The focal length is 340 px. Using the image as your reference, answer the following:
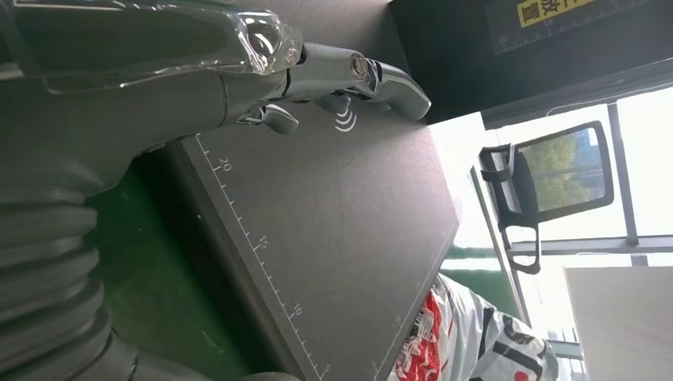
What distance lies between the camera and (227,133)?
0.208 m
